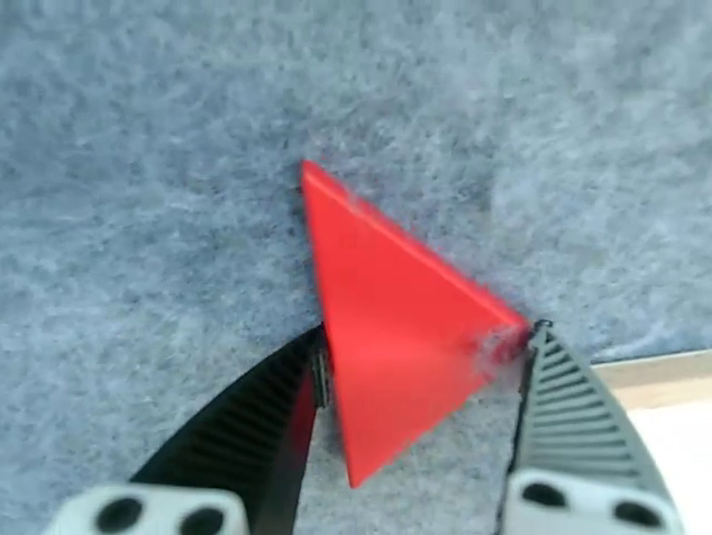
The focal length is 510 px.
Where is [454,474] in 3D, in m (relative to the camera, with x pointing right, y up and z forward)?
(0.030, -0.063, 0.155)

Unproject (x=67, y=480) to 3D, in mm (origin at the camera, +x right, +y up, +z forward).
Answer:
(-86, -64, 152)

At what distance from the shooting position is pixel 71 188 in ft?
0.330

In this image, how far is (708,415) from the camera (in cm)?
13.5

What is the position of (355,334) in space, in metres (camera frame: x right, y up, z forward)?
(0.000, -0.016, 0.120)

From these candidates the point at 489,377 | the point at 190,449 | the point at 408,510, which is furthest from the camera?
the point at 408,510

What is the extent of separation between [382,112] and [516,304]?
5.6 cm

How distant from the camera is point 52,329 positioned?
0.120 metres

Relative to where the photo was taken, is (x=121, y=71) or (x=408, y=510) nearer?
(x=121, y=71)

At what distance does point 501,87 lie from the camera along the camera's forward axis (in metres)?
0.091

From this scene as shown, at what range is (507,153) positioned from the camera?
0.322ft

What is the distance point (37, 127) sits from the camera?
0.307 ft

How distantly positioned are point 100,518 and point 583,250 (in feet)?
0.334

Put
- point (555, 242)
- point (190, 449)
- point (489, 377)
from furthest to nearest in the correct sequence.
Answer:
point (489, 377)
point (555, 242)
point (190, 449)

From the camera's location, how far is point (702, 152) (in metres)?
0.098

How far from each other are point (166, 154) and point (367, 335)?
5.9cm

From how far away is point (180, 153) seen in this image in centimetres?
9.7

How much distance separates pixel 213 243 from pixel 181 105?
2.9cm

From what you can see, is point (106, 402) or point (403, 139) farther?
point (106, 402)

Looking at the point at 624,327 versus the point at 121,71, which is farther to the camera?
the point at 624,327

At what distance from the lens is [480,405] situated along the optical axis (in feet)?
0.453

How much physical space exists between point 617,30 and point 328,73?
0.049 metres

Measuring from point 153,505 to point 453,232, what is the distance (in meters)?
0.074
